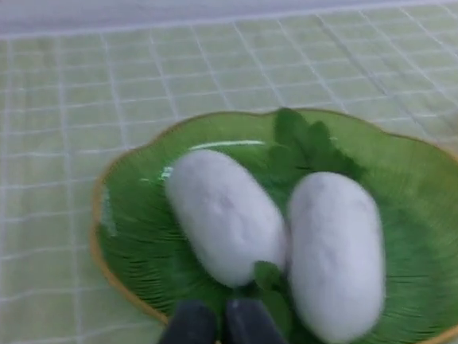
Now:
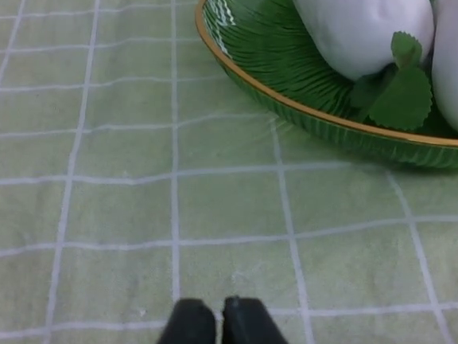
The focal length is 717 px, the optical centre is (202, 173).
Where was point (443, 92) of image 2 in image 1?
[299, 305]
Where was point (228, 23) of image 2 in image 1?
[119, 235]
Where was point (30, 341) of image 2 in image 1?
out of view
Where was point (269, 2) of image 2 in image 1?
[153, 209]
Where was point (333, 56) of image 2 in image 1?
[210, 268]
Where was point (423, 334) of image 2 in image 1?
out of view
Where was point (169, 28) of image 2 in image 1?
[69, 236]
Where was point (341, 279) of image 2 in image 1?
out of view
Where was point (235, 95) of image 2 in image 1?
[130, 303]
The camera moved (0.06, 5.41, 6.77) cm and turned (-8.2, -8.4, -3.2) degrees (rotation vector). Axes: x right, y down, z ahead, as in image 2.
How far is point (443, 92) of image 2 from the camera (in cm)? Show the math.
Same point in image 1: (299, 305)
Lens distortion: small
Without the rotation = (299, 305) rotated by (8.2, 8.4, 3.2) degrees = (402, 211)
Disparity in y = 211 - 92 = 119 px
Pixels from centre = 211 - 173 = 38 px
Depth = (focal length * move down - pixels from centre * move ahead) / disparity = (717 * 5.41 - 38 * 6.77) / 119 = (3878.97 - 257.26) / 119 = 3621.71 / 119 = 30.4 cm
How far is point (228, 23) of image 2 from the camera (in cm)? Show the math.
Same point in image 1: (119, 235)
Lens distortion: small
Without the rotation = (119, 235) rotated by (8.2, 8.4, 3.2) degrees = (224, 130)
Disparity in y = 130 - 23 = 107 px
Pixels from centre = 130 - 173 = -43 px
Depth = (focal length * move down - pixels from centre * move ahead) / disparity = (717 * 5.41 - (-43) * 6.77) / 107 = (3878.97 - (-291.11)) / 107 = 4170.08 / 107 = 39.0 cm
